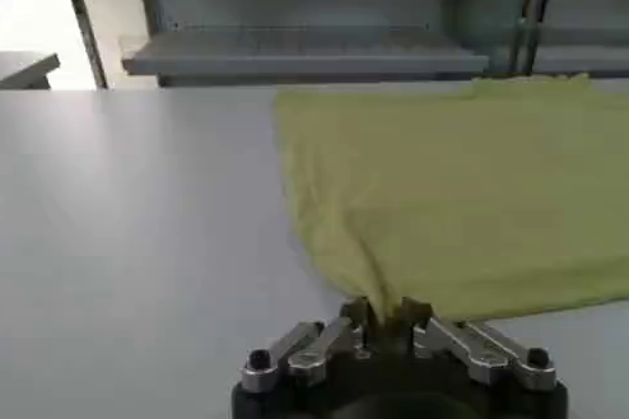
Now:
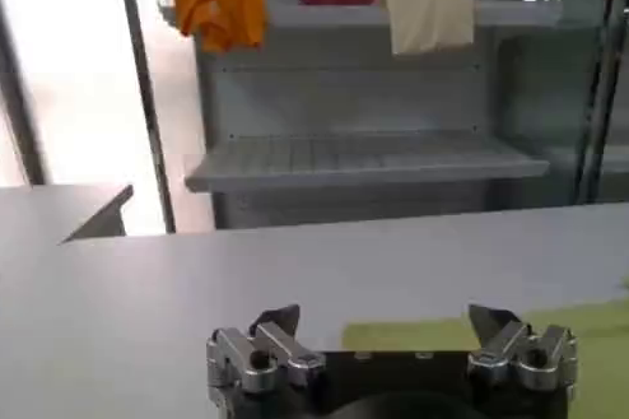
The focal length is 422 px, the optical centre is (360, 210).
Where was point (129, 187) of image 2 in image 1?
[54, 56]
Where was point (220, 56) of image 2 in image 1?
out of view
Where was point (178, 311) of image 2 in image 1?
[83, 137]
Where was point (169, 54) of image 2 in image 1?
out of view
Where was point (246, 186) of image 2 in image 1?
[187, 69]
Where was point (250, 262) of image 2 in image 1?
[159, 109]
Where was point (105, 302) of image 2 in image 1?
[15, 131]
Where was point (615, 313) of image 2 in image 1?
[464, 147]
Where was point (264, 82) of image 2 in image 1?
out of view
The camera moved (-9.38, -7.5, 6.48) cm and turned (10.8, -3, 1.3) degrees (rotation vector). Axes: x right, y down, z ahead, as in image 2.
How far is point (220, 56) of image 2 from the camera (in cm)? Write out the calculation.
Match in image 1: out of view, so can't triangulate
Depth ≈ 122.6 cm
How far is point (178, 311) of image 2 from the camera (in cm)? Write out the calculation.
Match in image 1: (83, 137)
Lens distortion: small
Corrected for the turn = (83, 137) rotated by (-10.8, 3, -1.3) degrees = (116, 224)
Disparity in y = 224 - 311 = -87 px
Pixels from centre = 224 - 210 = 14 px
Depth = (focal length × move down - pixels from centre × move ahead) / disparity = (422 × (-7.5) - 14 × 6.48) / (-87) = (-3165 - 90.72) / (-87) = -3255.72 / (-87) = 37.4 cm
